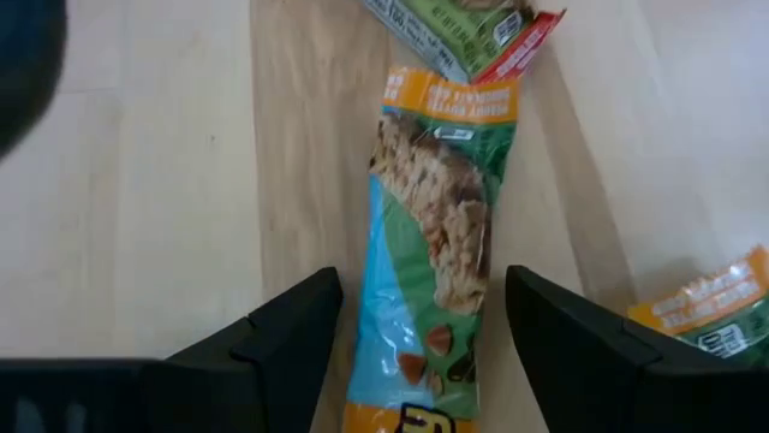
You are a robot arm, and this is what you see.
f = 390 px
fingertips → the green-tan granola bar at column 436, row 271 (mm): 24
